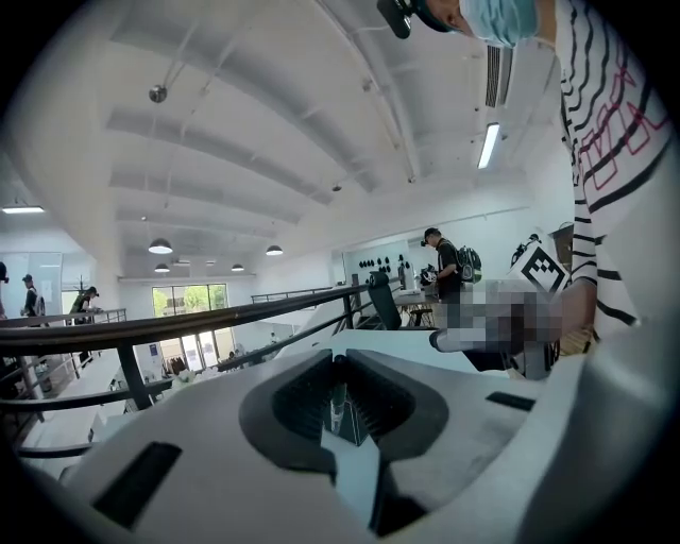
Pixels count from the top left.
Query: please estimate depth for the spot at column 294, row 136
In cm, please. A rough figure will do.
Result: approximately 245 centimetres
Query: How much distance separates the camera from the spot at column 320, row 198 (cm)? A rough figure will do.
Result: approximately 485 centimetres
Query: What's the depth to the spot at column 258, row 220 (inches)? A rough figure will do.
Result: approximately 207 inches
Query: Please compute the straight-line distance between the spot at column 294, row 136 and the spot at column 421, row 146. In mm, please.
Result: approximately 2577 millimetres
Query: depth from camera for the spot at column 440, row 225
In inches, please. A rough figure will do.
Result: approximately 144 inches
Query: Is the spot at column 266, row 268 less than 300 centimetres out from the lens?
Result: no
